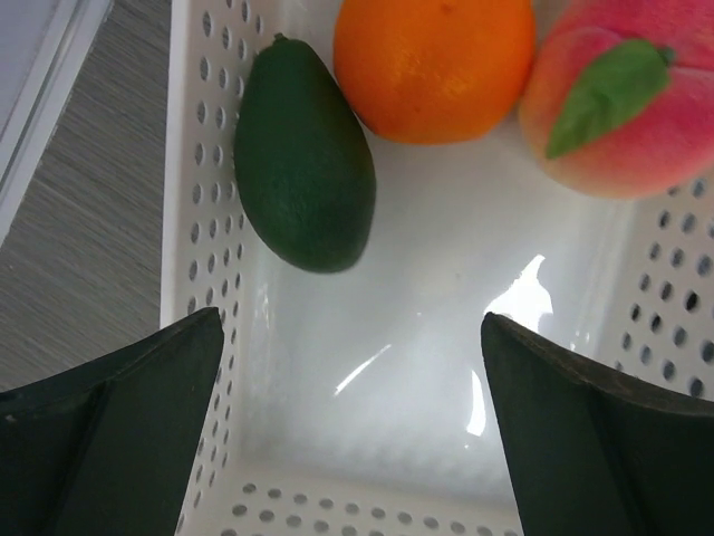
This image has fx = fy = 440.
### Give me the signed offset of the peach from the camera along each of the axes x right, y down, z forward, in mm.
(101, -40, 144)

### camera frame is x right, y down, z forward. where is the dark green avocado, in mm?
(-20, -34, 169)

